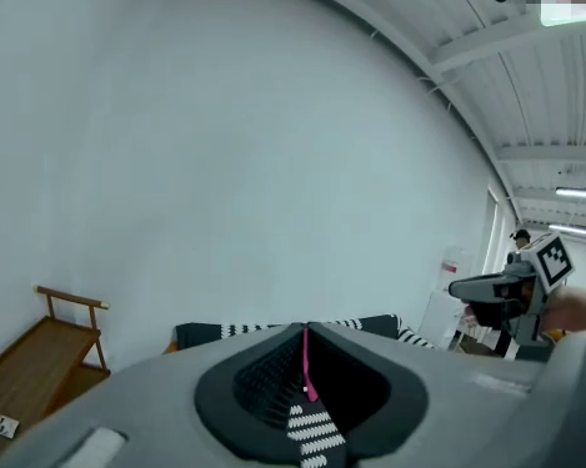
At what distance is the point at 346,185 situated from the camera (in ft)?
3.528

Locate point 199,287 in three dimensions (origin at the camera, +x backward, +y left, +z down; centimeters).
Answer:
(-84.7, 44.9, 25.6)

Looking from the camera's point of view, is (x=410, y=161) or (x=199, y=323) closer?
(x=199, y=323)

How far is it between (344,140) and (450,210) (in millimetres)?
1489

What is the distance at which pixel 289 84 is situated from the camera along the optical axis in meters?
0.869

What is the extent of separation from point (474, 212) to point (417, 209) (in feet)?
4.910

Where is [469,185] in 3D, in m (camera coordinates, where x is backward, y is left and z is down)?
(-1.752, -2.191, -0.611)

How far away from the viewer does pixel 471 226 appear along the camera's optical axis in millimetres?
1890

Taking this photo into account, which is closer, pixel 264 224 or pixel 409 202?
pixel 264 224

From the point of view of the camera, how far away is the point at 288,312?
1.034 meters

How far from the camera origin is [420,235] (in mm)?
1411

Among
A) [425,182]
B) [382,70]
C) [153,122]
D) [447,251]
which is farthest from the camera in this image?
[447,251]

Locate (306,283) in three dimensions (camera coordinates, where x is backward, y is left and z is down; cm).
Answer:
(-105.6, -7.6, 28.7)

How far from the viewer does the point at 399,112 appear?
1.181m

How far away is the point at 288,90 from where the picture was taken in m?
0.871

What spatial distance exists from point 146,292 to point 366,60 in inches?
78.33

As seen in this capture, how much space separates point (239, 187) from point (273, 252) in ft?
1.183

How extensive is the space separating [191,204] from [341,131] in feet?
2.992

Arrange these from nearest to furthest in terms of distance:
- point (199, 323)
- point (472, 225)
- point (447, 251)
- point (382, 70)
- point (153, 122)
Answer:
point (153, 122), point (199, 323), point (382, 70), point (447, 251), point (472, 225)

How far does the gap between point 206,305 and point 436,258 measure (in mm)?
1985

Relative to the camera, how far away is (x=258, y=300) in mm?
962

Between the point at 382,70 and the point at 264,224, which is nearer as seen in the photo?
the point at 264,224

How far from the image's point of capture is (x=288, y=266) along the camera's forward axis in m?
1.000
